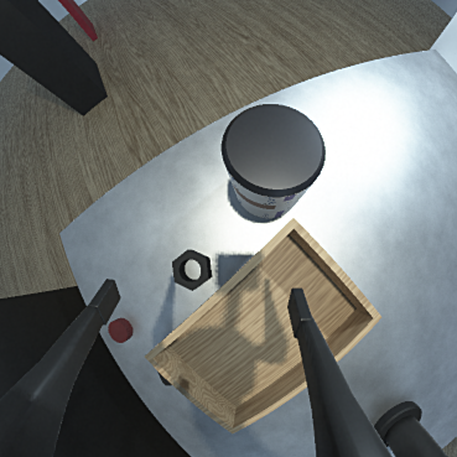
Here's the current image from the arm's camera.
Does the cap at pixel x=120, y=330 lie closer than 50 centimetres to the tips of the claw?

yes

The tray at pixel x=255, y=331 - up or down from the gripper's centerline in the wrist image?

down

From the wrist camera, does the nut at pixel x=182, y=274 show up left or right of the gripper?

left

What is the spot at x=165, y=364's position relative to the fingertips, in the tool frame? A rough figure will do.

6 centimetres to the left; 15 centimetres down; 4 centimetres forward

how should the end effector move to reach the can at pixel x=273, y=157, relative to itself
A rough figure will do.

4 centimetres to the right; 6 centimetres up; 6 centimetres forward

